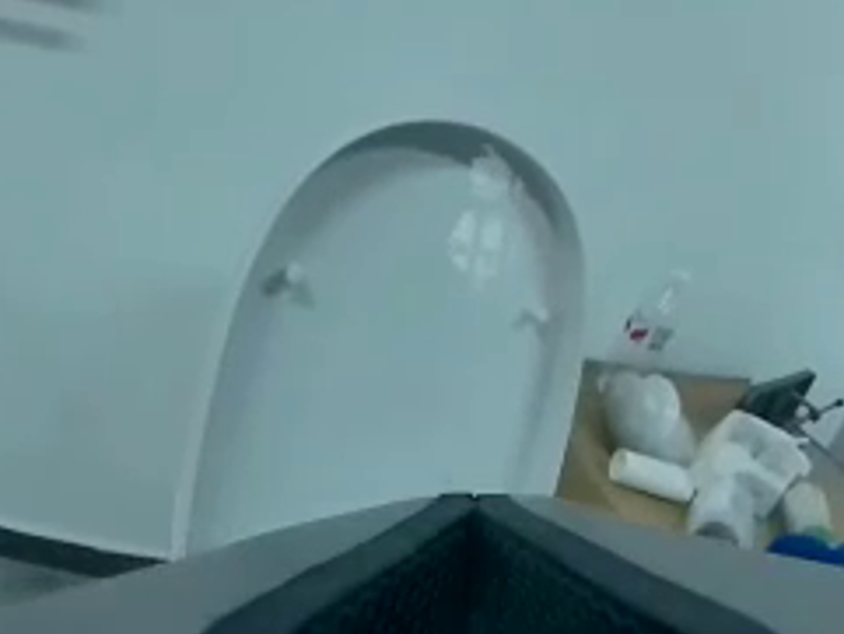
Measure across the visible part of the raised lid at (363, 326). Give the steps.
Actual size ≈ 35.5 cm
Opposite edges: (220, 351), (583, 289)
Apparent size = √((583 - 220)² + (351 - 289)²) = 368 px
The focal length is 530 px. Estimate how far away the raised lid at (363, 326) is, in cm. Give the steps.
Depth = focal length × actual size / apparent size = 530 × 35.5 / 368 = 51.1 cm
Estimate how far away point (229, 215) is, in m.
0.650
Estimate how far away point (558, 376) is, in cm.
55.6
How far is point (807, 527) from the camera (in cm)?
53.3
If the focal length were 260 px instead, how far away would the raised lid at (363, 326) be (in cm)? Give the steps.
Depth = focal length × actual size / apparent size = 260 × 35.5 / 368 = 25.1 cm
